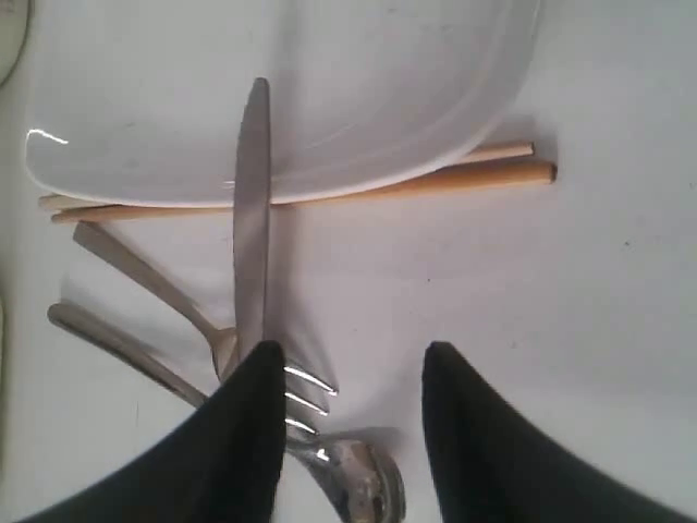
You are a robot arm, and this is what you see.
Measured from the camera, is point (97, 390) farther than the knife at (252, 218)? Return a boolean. true
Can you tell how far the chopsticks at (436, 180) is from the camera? around 0.179 m
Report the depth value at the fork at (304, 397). around 0.194 m
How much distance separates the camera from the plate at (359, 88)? around 0.196 m
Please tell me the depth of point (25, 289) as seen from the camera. around 0.284 m
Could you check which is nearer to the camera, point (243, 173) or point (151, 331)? point (243, 173)
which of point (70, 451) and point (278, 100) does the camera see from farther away point (70, 451)
